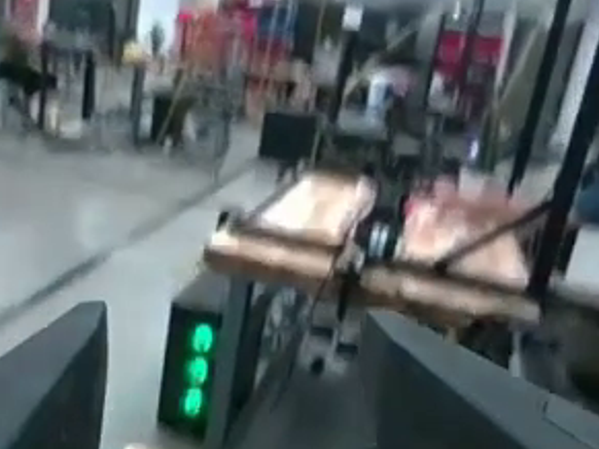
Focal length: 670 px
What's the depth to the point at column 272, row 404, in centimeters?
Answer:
234.9 cm
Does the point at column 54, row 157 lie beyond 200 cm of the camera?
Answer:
Yes
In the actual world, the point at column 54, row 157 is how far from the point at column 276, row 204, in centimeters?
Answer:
382.3 cm
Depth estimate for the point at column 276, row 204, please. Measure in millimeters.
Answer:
2098 mm
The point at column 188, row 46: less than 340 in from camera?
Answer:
Yes
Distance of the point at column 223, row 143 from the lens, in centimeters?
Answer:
550.2 cm
